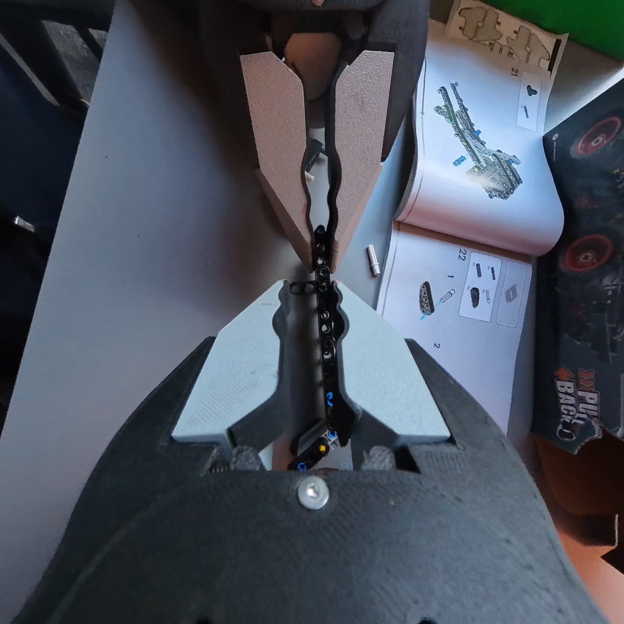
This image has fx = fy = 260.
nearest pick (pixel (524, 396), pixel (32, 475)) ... pixel (32, 475)
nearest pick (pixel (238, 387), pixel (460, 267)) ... pixel (238, 387)
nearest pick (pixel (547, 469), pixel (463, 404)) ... pixel (463, 404)
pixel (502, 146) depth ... 21 centimeters
